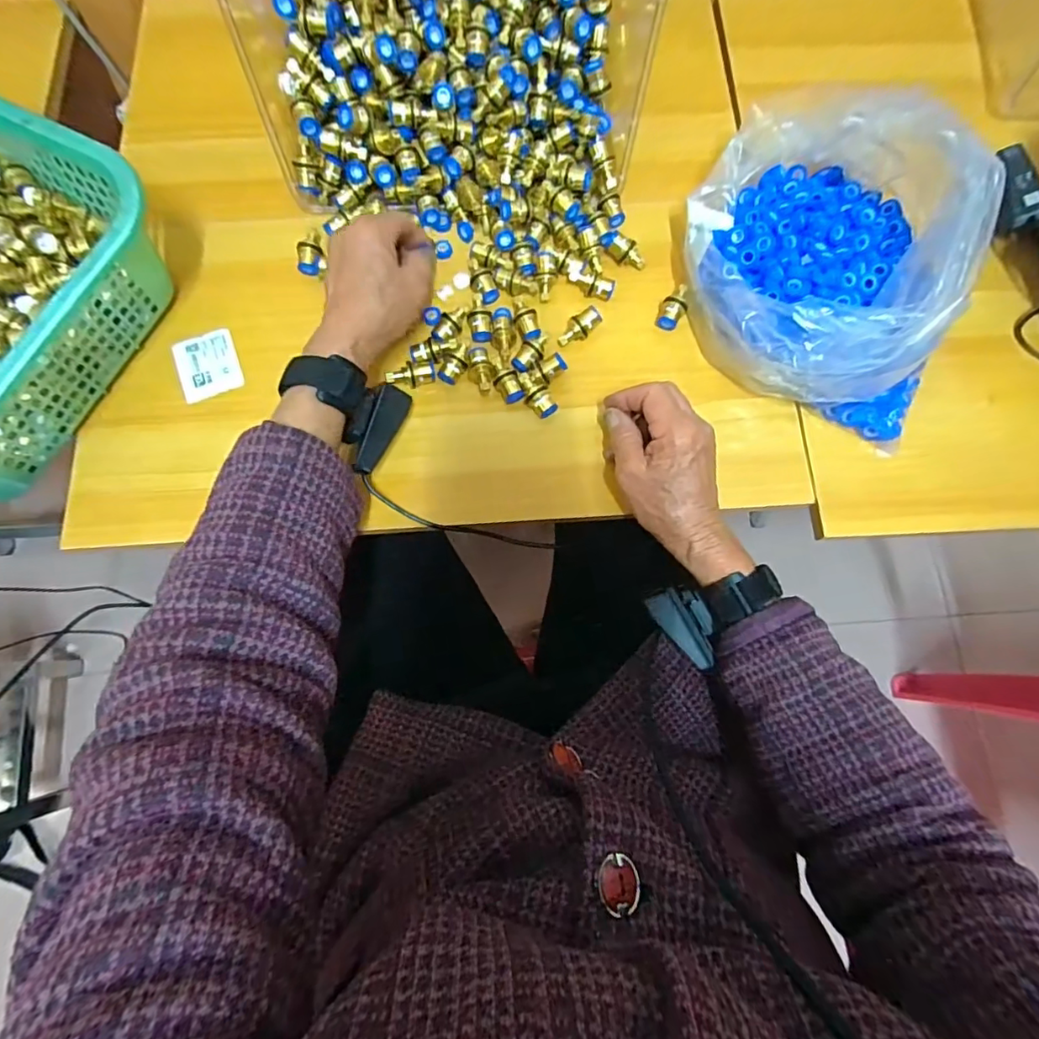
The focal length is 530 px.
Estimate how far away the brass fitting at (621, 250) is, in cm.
46.9
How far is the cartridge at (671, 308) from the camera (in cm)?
46.1
